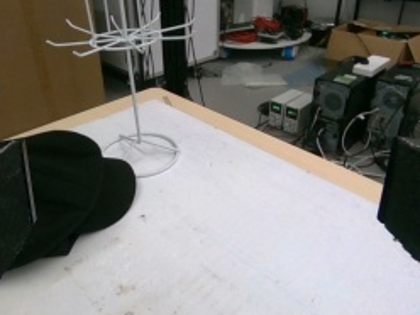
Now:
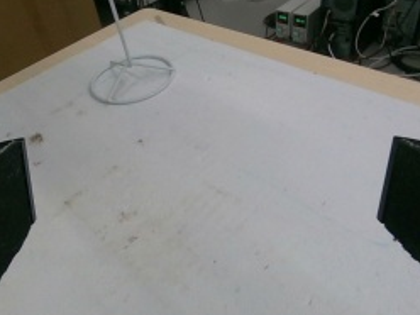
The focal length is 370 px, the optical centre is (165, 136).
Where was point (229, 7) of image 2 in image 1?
[227, 90]
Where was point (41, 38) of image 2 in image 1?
[46, 95]
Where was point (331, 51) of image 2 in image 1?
[319, 145]
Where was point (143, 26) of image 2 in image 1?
[152, 104]
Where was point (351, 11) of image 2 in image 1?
[339, 111]
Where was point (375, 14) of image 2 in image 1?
[360, 116]
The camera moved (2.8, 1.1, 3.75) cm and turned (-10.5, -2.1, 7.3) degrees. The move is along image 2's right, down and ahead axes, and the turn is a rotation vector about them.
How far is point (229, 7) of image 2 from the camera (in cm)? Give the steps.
In image 1: (227, 90)
Lens distortion: small
With the camera's turn undone = (227, 90) rotated by (10.5, 2.1, -7.3) degrees = (233, 9)
Disparity in x = 233 - 229 = 4 px, too small to triangulate
Estimated depth ≈ 244.0 cm
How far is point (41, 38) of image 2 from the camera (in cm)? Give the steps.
In image 1: (46, 95)
Lens distortion: small
With the camera's turn undone = (46, 95) rotated by (10.5, 2.1, -7.3) degrees = (48, 40)
Disparity in x = 48 - 41 = 7 px, too small to triangulate
Estimated depth ≈ 203.0 cm
